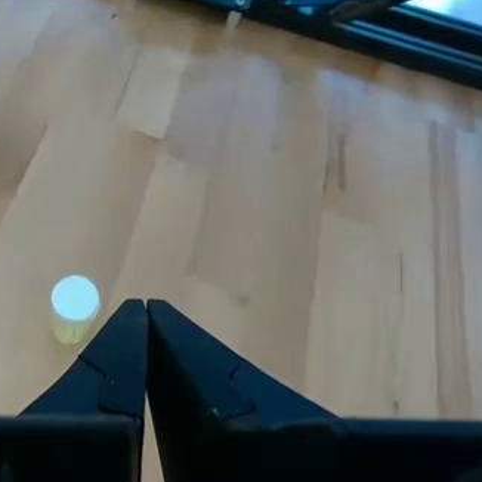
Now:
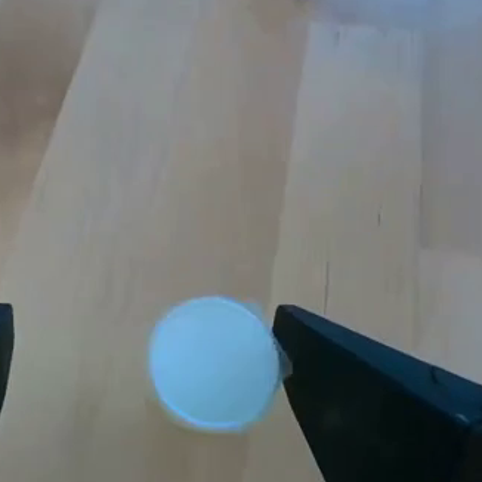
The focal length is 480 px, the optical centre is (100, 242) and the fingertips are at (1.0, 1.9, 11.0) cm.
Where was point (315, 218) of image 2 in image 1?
[143, 254]
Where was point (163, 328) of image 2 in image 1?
[56, 288]
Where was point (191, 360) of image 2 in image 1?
[66, 293]
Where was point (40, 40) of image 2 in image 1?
[14, 139]
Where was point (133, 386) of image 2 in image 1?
[41, 317]
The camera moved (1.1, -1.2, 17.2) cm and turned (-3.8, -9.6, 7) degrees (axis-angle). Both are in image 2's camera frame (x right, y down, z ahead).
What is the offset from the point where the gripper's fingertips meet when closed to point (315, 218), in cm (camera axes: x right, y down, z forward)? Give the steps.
Match in image 1: (143, 254)
Lens distortion: small
Corrected for the turn = (143, 254) rotated by (3.8, 9.6, -7) degrees = (225, 212)
Disparity in x = 225 - 315 = -90 px
Pixels from centre = 225 - 100 = 125 px
Depth = (focal length * move right - pixels from centre * move ahead) / disparity = (480 * 1.1 - 125 * 17.2) / (-90) = (528 - 2150) / (-90) = -1622 / (-90) = 18.0 cm
Right of the camera = (x - centre x) * depth / focal length = (315 - 100) * 18.0 / 480 = 8.1 cm
Down from the camera = (y - centre y) * depth / focal length = (218 - 242) * 18.0 / 480 = -0.9 cm
From the fingertips = (right, down, depth) - fingertips = (8.1, -0.9, 18.0) - (1.0, 1.9, 11.0) = (7.1, -2.8, 7.0) cm
Is that point where the fingertips would close? no
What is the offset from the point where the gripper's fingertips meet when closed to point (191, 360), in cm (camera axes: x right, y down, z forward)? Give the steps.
Match in image 1: (66, 293)
Lens distortion: small
Corrected for the turn = (66, 293) rotated by (3.8, 9.6, -7) degrees = (151, 260)
Disparity in y = 260 - 360 = -100 px
Pixels from centre = 260 - 242 = 18 px
Depth = (focal length * move down - pixels from centre * move ahead) / disparity = (480 * (-1.2) - 18 * 17.2) / (-100) = (-576 - 309.6) / (-100) = -885.6 / (-100) = 8.9 cm
Right of the camera = (x - centre x) * depth / focal length = (191 - 100) * 8.9 / 480 = 1.7 cm
Down from the camera = (y - centre y) * depth / focal length = (360 - 242) * 8.9 / 480 = 2.2 cm
From the fingertips = (right, down, depth) - fingertips = (1.7, 2.2, 8.9) - (1.0, 1.9, 11.0) = (0.7, 0.3, -2.1) cm
Is that point where the fingertips would close? yes
